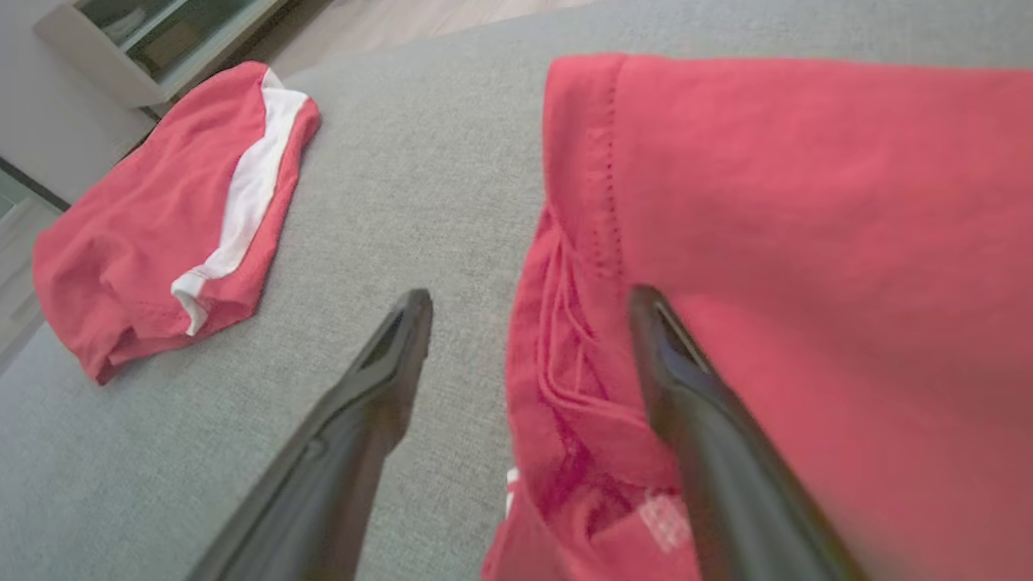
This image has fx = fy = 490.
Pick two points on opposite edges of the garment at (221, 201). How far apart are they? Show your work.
Actual size: about 20.3 cm
Edges: (69, 348), (317, 109)
Size in the image = sqrt((317 - 69)^2 + (348 - 109)^2) = 344 px
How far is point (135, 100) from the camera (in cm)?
168.8
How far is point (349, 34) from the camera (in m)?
1.69
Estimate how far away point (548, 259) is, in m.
0.12
